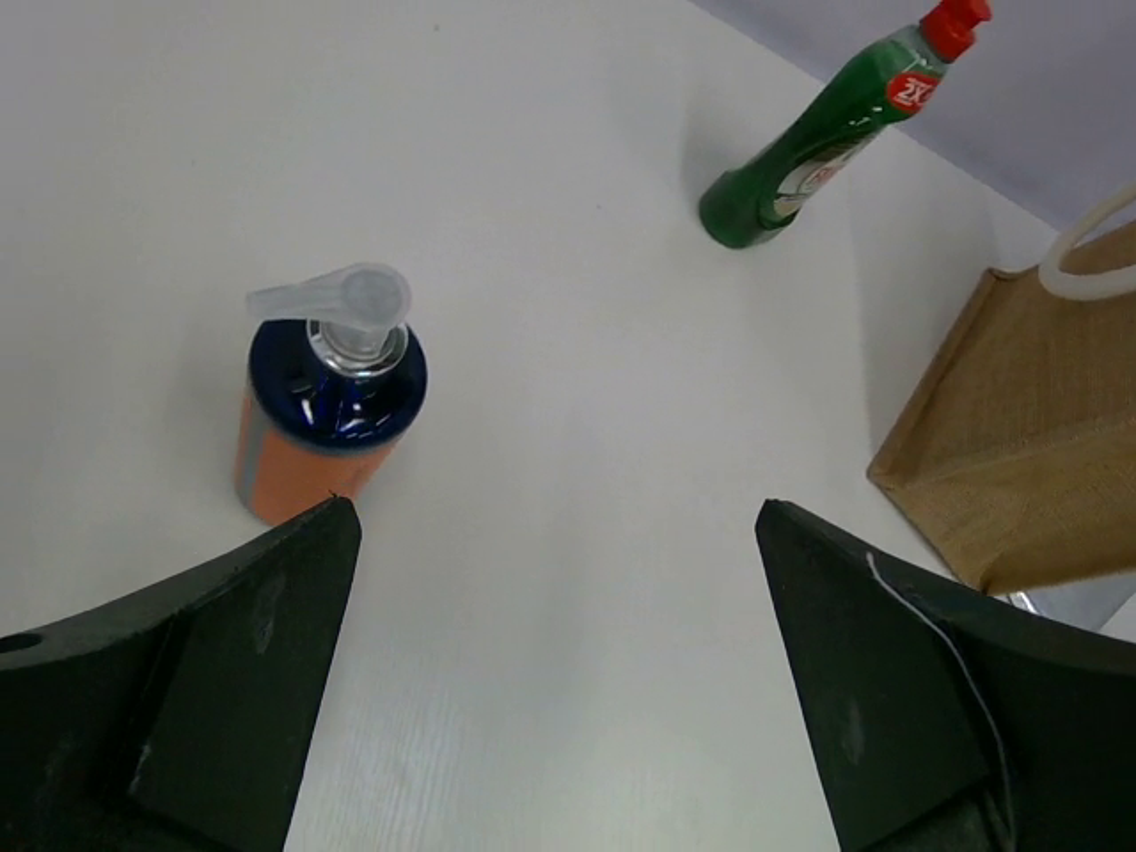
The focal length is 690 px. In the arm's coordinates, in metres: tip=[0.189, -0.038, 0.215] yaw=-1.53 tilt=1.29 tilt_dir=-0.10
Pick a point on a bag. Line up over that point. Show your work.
Bag: at (1007, 457)
Where the gripper would land: (368, 622)
Offset right in the picture ≈ 0.368 m
Offset up in the picture ≈ 0.114 m
Picture right, in the arm's axes = (cos(yaw), sin(yaw)) = (cos(-1.53), sin(-1.53)) = (0.041, -0.999)
Picture up, in the arm's axes = (-sin(yaw), cos(yaw)) = (0.999, 0.041)
Move = offset right × picture right + offset up × picture up = 0.368 × (0.041, -0.999) + 0.114 × (0.999, 0.041) = (0.129, -0.363) m
Target = tip + move = (0.189, -0.038) + (0.129, -0.363) = (0.318, -0.401) m
Length of the move = √(0.129² + (-0.363)²) = 0.385 m
Lined up to begin with (within 0.02 m)? 0.385 ≥ 0.02, so no
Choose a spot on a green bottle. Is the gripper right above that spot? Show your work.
Green bottle: at (884, 84)
Where the gripper would land: (368, 622)
Offset right in the picture ≈ 0.227 m
Offset up in the picture ≈ 0.300 m
Picture right, in the arm's axes = (cos(yaw), sin(yaw)) = (cos(-1.53), sin(-1.53)) = (0.041, -0.999)
Picture up, in the arm's axes = (-sin(yaw), cos(yaw)) = (0.999, 0.041)
Move = offset right × picture right + offset up × picture up = 0.227 × (0.041, -0.999) + 0.300 × (0.999, 0.041) = (0.309, -0.214) m
Target = tip + move = (0.189, -0.038) + (0.309, -0.214) = (0.498, -0.252) m
Length of the move = √(0.309² + (-0.214)²) = 0.376 m
Lined up (within 0.02 m)? 0.376 ≥ 0.02, so no
